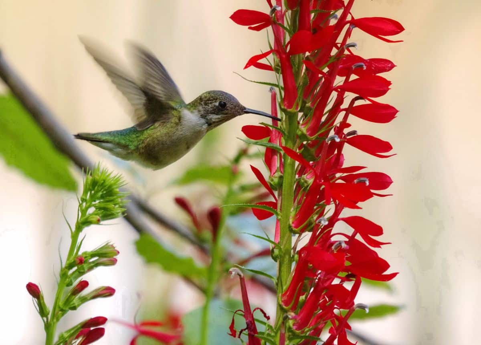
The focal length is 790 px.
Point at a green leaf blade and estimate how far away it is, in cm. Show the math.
Location: (168, 258)
Opposite edges: (135, 242), (204, 277)
Span in the image = √((204 − 135)² + (277 − 242)²) = 77 px
Physical span ≈ 3.2 cm
Distance from the camera = focal length × physical span / span in the image = 790 × 3.2 / 77 = 32.8 cm
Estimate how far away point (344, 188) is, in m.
0.238
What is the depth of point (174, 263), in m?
0.328
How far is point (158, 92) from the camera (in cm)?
36.3
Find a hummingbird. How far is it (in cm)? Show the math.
Location: (159, 112)
Opposite edges: (81, 41), (279, 119)
Span in the image = √((279 − 81)² + (119 − 41)²) = 213 px
Physical span ≈ 9.7 cm
Distance from the camera = focal length × physical span / span in the image = 790 × 9.7 / 213 = 36.0 cm
